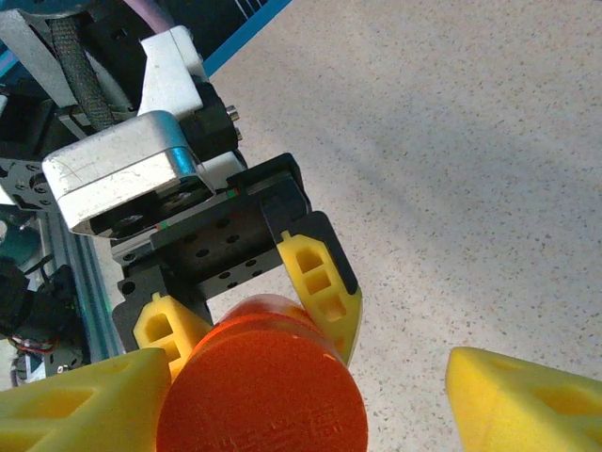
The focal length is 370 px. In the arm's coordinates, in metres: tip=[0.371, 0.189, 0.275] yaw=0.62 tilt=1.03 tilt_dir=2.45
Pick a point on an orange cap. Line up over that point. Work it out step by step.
Orange cap: at (264, 385)
Where the gripper would land: (307, 366)
Offset right in the image ≈ -0.007 m
Offset up in the image ≈ -0.005 m
Image right, in the arm's axes = (cos(yaw), sin(yaw)) = (cos(0.62), sin(0.62)) = (0.814, 0.581)
Image up, in the arm's axes = (-sin(yaw), cos(yaw)) = (-0.581, 0.814)
Move = offset right * image right + offset up * image up = -0.007 * (0.814, 0.581) + (-0.005) * (-0.581, 0.814) = (-0.003, -0.008) m
Goal = tip + move = (0.371, 0.189) + (-0.003, -0.008) = (0.368, 0.181) m
Distance to move = sqrt((-0.003)^2 + (-0.008)^2) = 0.009 m
Lined up already (within 0.02 m)? 0.009 < 0.02, so yes
